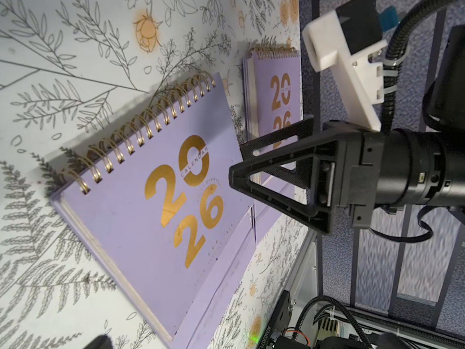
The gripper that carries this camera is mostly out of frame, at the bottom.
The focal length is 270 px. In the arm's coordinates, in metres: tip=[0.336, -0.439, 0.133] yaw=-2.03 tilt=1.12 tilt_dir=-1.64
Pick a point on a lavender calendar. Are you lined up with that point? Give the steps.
Lavender calendar: at (161, 221)
Going straight down, the gripper lands at: (62, 281)
Gap right in the picture ≈ 0.058 m
Gap up in the picture ≈ 0.021 m
Picture right, in the arm's axes = (cos(yaw), sin(yaw)) = (cos(-2.03), sin(-2.03)) = (-0.443, -0.896)
Picture up, in the arm's axes = (-sin(yaw), cos(yaw)) = (0.896, -0.443)
Move = gap right × picture right + gap up × picture up = 0.058 × (-0.443, -0.896) + 0.021 × (0.896, -0.443) = (-0.007, -0.061) m
Goal = tip + move = (0.336, -0.439) + (-0.007, -0.061) = (0.329, -0.500) m
Length of the move = √((-0.007)² + (-0.061)²) = 0.061 m
Lined up (within 0.02 m)? 0.061 ≥ 0.02, so no
